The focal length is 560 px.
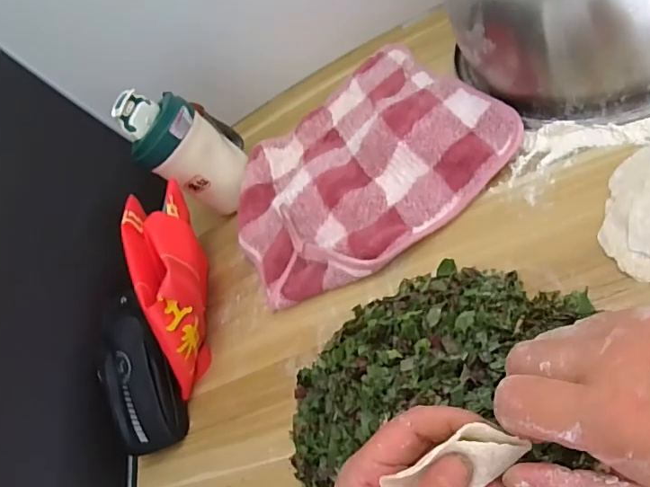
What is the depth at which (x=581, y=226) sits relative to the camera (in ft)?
1.18

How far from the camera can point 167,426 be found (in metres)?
0.52

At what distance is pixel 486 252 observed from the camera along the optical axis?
1.323 ft

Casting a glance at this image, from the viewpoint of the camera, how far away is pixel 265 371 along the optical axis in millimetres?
500

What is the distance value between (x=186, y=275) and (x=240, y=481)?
192mm

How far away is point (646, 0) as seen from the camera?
35.9 centimetres

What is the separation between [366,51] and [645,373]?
57.1cm

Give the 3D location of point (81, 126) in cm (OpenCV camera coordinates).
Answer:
(-33.0, -16.5, 68.2)

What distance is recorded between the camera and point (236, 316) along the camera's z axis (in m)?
0.57

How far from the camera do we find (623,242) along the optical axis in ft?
1.07

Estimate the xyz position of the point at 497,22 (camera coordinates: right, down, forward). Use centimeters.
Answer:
(12.9, -18.7, 41.8)

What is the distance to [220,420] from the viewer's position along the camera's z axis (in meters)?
0.52

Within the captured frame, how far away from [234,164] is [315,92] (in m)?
0.15

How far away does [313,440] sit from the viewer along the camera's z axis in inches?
14.77

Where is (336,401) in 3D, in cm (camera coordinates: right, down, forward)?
(0.6, 10.7, 36.9)
